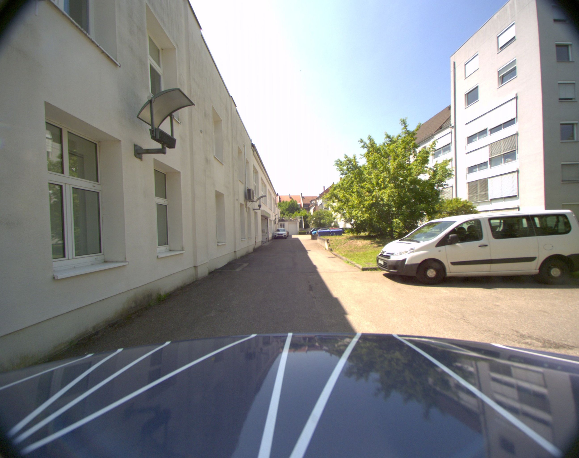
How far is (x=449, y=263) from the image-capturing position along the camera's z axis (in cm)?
531

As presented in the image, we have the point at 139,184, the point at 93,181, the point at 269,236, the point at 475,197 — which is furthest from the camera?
the point at 269,236

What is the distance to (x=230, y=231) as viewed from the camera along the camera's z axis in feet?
34.0

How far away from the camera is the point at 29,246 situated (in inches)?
96.5

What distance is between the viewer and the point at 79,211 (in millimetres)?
3750

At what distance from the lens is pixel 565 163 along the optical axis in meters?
15.4

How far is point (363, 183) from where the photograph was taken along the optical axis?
14.9 m

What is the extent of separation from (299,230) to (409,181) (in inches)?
1728

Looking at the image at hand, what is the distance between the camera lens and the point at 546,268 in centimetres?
520

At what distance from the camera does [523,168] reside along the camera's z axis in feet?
54.4

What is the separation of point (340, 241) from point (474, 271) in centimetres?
994

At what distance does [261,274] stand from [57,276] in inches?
212

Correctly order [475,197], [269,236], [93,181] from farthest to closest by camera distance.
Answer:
[269,236] > [475,197] > [93,181]

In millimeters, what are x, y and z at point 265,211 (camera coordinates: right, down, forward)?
(-2723, -2113, 22194)

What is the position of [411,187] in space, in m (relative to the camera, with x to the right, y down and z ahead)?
(7.14, -2.57, 12.03)

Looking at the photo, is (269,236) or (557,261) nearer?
(557,261)

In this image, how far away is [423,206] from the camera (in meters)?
12.0

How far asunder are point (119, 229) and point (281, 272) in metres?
5.53

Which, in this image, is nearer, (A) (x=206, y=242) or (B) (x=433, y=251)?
(B) (x=433, y=251)

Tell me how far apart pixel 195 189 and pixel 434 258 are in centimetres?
720

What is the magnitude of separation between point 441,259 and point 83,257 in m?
7.92

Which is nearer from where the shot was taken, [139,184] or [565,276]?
[139,184]

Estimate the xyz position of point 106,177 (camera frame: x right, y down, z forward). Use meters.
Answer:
(-3.34, -0.96, 3.69)
